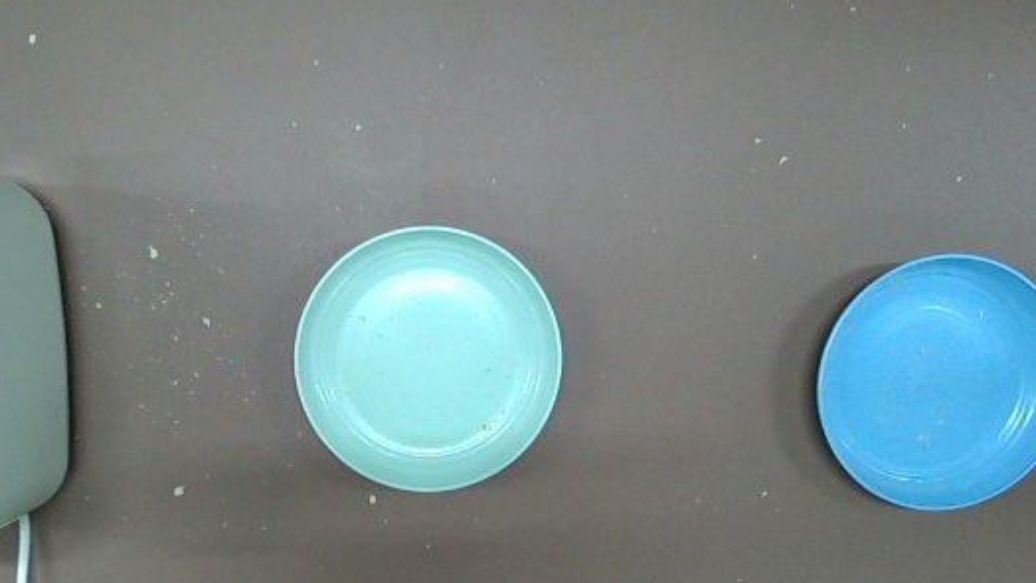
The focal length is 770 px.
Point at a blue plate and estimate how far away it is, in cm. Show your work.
Pixel: (938, 364)
Opposite edges: (936, 257), (936, 508)
Span in pixels = 508 - 257 = 251 px
True span ~ 19.3 cm
Depth = focal length * true span / span in pixels = 770 * 19.3 / 251 = 59.2 cm
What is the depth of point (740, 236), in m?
0.58
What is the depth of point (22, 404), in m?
0.50
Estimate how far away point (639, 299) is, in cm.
58.9
